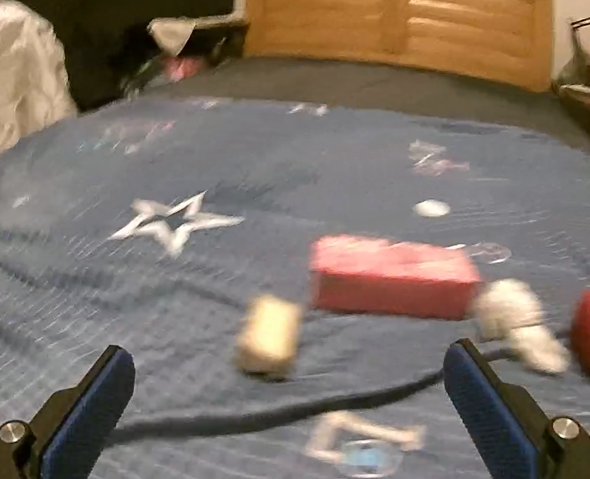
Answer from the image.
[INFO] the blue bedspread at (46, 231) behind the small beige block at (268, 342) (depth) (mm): 155
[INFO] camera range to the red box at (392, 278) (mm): 288
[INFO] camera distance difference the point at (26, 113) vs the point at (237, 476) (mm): 824
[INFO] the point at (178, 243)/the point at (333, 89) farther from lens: point at (333, 89)
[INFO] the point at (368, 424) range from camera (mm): 215
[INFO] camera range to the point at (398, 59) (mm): 1615
